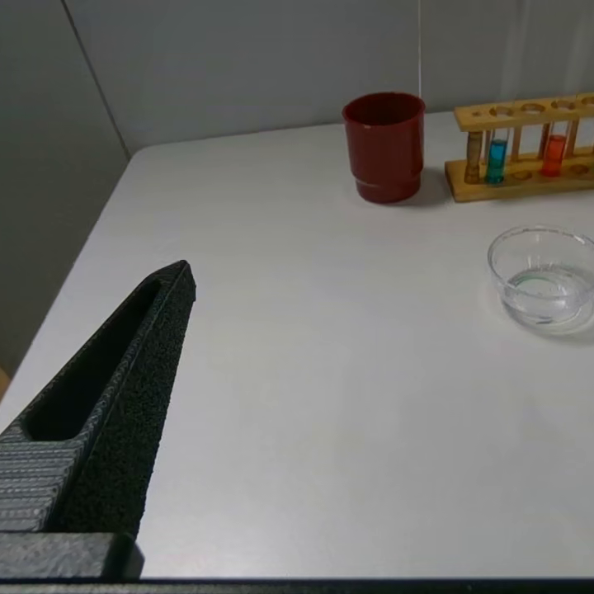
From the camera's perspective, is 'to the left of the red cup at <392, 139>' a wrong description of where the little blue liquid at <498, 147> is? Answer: yes
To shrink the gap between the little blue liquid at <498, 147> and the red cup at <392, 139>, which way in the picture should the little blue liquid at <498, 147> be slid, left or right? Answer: left
